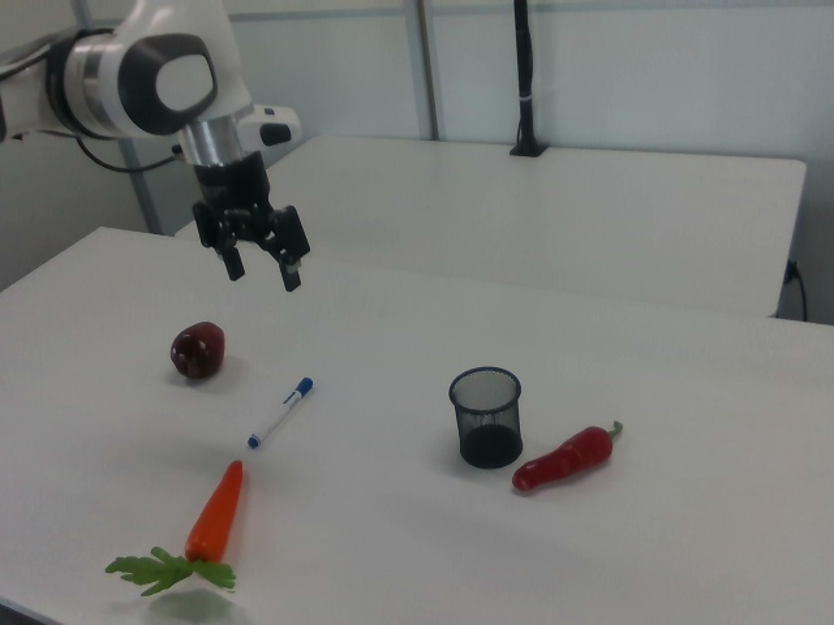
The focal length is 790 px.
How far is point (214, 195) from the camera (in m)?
0.874
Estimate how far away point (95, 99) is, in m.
0.732
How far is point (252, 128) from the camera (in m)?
0.841
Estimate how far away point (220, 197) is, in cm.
87.1
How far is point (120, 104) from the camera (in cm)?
72.1
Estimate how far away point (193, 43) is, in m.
0.764
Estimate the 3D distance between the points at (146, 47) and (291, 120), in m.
0.175
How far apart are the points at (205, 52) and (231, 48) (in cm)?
4.5
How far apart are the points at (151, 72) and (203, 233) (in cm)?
27.2
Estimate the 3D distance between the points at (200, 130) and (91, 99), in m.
0.118
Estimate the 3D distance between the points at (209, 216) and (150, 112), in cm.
22.7
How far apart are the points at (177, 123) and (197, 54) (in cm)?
6.9
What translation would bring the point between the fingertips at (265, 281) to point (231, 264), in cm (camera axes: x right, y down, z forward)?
-4.3, -2.1, 0.7
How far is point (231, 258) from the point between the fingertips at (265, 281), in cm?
5.2
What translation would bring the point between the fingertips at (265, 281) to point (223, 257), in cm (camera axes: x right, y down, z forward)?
-5.1, -3.0, 0.0
